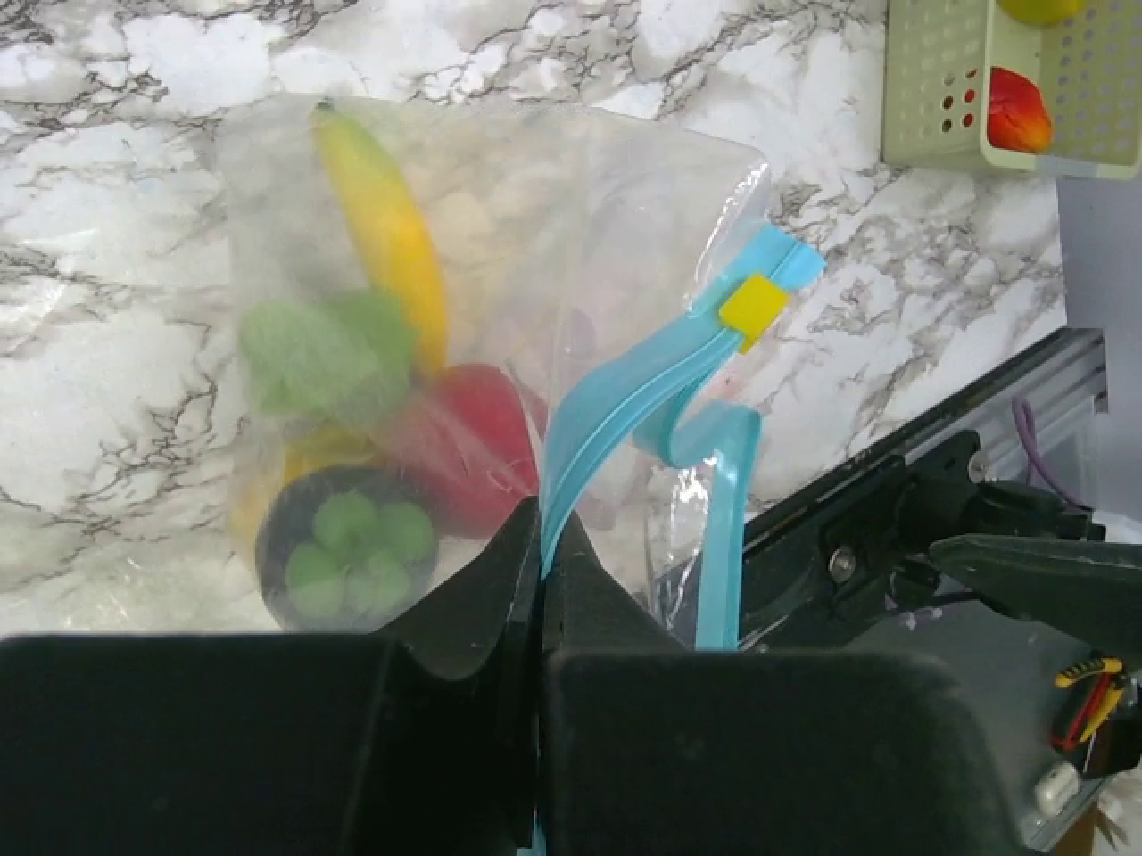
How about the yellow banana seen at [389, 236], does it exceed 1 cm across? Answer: Yes
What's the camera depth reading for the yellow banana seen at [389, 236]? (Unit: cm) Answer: It's roughly 32.6 cm from the lens.
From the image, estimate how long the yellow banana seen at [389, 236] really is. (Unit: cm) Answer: around 13.2 cm
